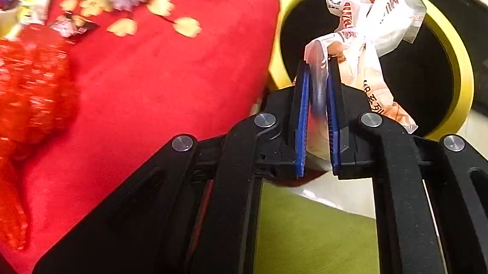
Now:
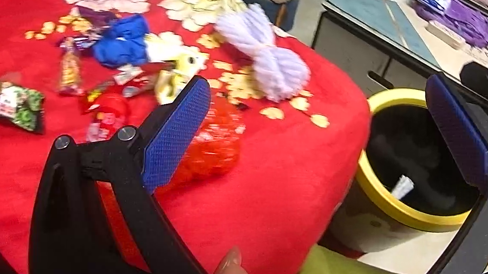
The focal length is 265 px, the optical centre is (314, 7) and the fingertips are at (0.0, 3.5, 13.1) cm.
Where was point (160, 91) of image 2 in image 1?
[6, 33]
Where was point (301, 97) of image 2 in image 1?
out of view
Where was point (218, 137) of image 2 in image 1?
[6, 88]
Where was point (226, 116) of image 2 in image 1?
[27, 52]
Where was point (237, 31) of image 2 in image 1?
out of view
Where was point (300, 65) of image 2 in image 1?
out of view
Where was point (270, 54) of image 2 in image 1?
out of view
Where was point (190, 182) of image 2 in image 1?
[27, 150]
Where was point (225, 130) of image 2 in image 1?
[22, 74]
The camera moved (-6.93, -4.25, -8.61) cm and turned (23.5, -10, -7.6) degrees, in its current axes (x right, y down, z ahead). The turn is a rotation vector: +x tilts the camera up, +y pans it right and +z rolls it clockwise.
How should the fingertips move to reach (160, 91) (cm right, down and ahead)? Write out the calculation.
In image 1: (6, 33)
Lens distortion: too large to triangulate
Depth by eye ≈ 19.1 cm
Right of the camera ≈ -13.2 cm
Down from the camera ≈ 7.2 cm
From the fingertips = (right, down, depth) − fingertips = (-13.2, 7.2, 19.1) − (0.0, 3.5, 13.1) = (-13.2, 3.7, 6.0) cm
Would the fingertips close on that exact spot? no
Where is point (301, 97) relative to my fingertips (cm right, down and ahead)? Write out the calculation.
In image 1: out of view, so can't triangulate
Depth by eye ≈ 27.0 cm
Right of the camera ≈ -1.4 cm
Down from the camera ≈ 9.5 cm
From the fingertips = (right, down, depth) − fingertips = (-1.4, 9.5, 27.0) − (0.0, 3.5, 13.1) = (-1.4, 6.0, 13.9) cm
Would the fingertips close on that exact spot? no
